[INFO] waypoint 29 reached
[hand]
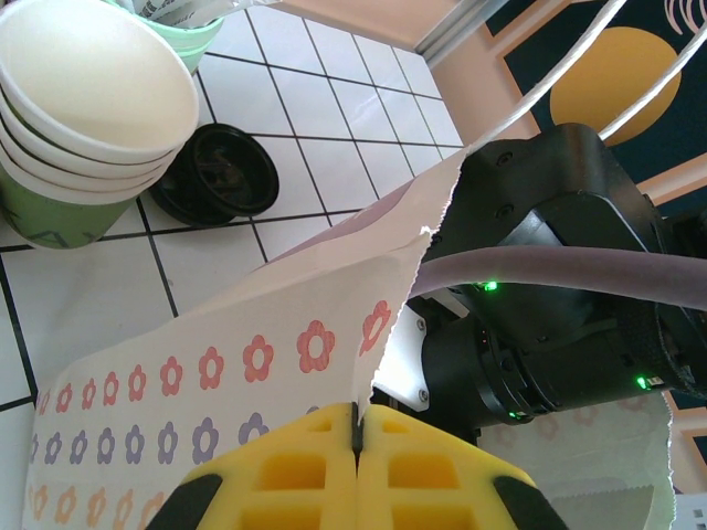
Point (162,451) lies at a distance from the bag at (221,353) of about 4.8 cm.
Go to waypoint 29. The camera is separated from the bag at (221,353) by 13.9 cm.
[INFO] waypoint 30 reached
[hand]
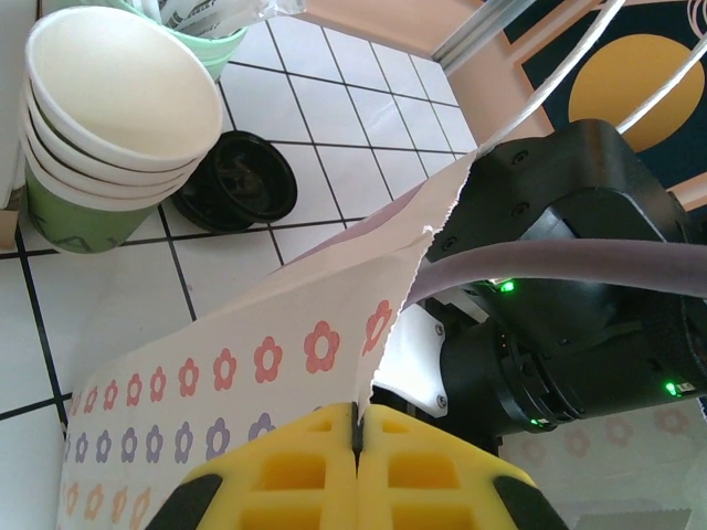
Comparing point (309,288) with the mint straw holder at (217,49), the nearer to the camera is point (309,288).
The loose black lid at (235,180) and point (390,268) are 31.7 cm apart.
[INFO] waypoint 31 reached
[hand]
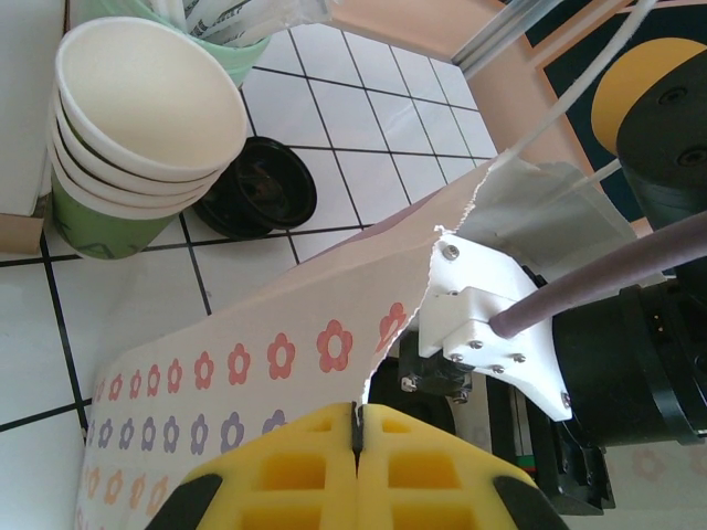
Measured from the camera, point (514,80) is 80.4 cm away.
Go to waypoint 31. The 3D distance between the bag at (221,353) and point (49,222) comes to 22.1 cm.
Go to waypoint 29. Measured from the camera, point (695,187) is 63.0 cm away.
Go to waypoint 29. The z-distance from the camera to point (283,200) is 46.2 cm.
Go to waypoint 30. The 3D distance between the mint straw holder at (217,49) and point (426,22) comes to 61.4 cm.
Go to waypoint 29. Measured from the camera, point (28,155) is 20.4 cm away.
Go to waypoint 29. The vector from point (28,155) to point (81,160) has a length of 2.6 cm.
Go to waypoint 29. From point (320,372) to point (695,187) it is 74.0 cm.
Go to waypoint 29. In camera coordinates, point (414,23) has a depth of 78.6 cm.
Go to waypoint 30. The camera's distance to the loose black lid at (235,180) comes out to 39.2 cm.
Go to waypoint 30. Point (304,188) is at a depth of 47.8 cm.
